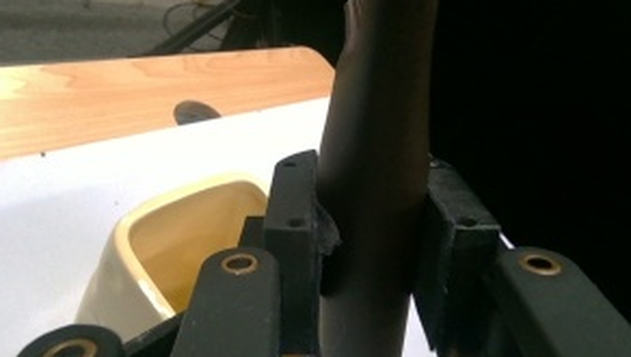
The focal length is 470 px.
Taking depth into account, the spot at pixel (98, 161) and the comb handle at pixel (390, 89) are 293 mm apart.
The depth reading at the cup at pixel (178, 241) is 224 mm.
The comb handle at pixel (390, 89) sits 81 mm from the camera.
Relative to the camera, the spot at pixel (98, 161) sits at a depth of 324 mm.
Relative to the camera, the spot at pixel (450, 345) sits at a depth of 85 mm.
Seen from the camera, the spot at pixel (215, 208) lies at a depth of 226 mm.
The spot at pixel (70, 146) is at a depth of 345 mm.
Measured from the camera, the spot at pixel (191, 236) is 230 mm away.
